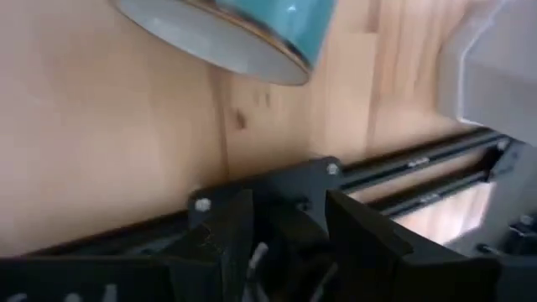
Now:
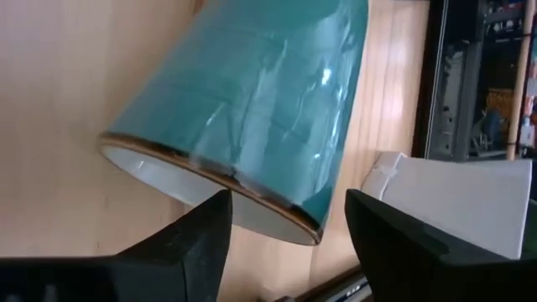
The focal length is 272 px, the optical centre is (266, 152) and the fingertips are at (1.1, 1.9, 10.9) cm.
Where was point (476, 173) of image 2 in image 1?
out of view
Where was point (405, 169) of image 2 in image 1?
[505, 18]
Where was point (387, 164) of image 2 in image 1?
[479, 15]
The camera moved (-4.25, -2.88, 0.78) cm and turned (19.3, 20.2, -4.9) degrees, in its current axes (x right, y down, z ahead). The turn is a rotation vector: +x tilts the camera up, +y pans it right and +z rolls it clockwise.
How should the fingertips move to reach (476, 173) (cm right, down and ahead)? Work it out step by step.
Same point in image 1: out of view, so can't triangulate
Estimated depth ≈ 25.8 cm
Right of the camera ≈ 20.2 cm
Down from the camera ≈ 2.0 cm
Offset = (right, down, depth) - fingertips = (20.2, 2.0, 25.8) - (1.1, 1.9, 10.9) = (19.1, 0.1, 14.9) cm
Between the fingers? no
